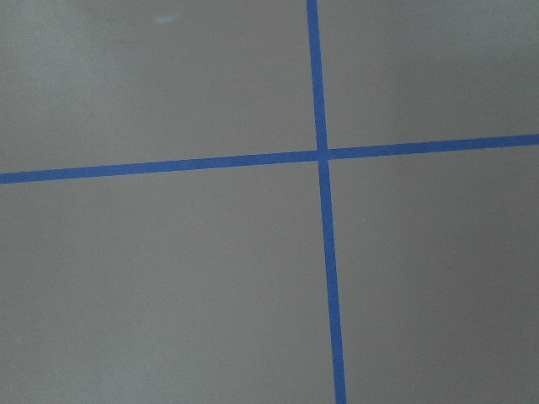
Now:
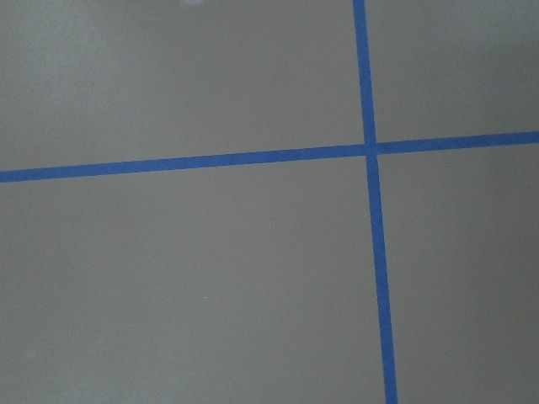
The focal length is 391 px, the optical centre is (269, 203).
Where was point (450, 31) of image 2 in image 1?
[396, 47]
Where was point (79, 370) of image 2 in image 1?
[59, 353]
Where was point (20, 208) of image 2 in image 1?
[7, 206]
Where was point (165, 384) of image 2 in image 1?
[135, 366]
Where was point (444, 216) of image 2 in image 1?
[389, 217]
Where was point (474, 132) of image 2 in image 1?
[418, 140]
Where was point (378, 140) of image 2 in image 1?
[329, 147]
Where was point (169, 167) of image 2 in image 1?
[140, 171]
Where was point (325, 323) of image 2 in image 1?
[280, 313]
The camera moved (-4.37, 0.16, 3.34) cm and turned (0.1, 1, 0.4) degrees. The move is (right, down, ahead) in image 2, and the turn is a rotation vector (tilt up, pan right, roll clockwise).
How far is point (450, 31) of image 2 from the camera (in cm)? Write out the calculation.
Match in image 1: (396, 47)
Lens distortion: small
Corrected for the turn = (396, 47) rotated by (-0.1, -1, -0.4) degrees = (387, 48)
Shift in x = 387 − 450 = -63 px
Pixels from centre = 387 − 269 = 118 px
Depth = (focal length × move right − pixels from centre × move ahead) ÷ shift = (391 × (-4.37) − 118 × 3.34) ÷ (-63) = (-1708.67 − 394.12) ÷ (-63) = -2102.79 ÷ (-63) = 33.4 cm
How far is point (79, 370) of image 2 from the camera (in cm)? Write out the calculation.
Match in image 1: (59, 353)
Lens distortion: small
Corrected for the turn = (59, 353) rotated by (-0.1, -1, -0.4) degrees = (51, 357)
Shift in x = 51 − 79 = -28 px
Pixels from centre = 51 − 269 = -218 px
Depth = (focal length × move right − pixels from centre × move ahead) ÷ shift = (391 × (-4.37) − (-218) × 3.34) ÷ (-28) = (-1708.67 − (-728.12)) ÷ (-28) = -980.55 ÷ (-28) = 35.0 cm
